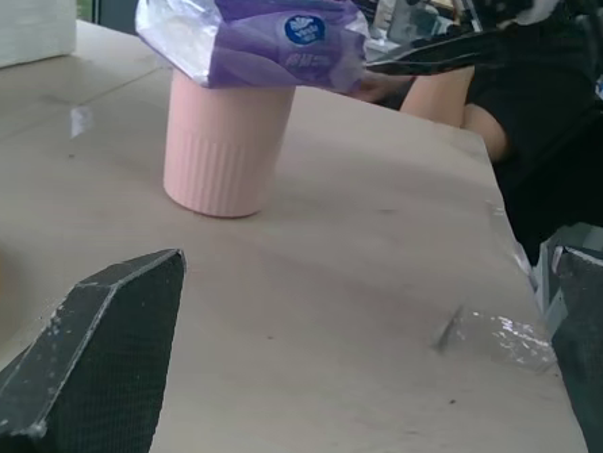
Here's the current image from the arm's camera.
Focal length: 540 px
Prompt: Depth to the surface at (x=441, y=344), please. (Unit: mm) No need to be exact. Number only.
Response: 296

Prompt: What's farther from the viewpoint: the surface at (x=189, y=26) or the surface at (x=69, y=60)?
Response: surface at (x=69, y=60)

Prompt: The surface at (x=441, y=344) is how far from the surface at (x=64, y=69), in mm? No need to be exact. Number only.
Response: 475

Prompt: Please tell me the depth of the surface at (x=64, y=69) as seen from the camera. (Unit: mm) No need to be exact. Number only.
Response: 561

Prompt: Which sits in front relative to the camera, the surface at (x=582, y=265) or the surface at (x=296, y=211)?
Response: surface at (x=582, y=265)

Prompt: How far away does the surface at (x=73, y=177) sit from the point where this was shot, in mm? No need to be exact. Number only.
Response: 370

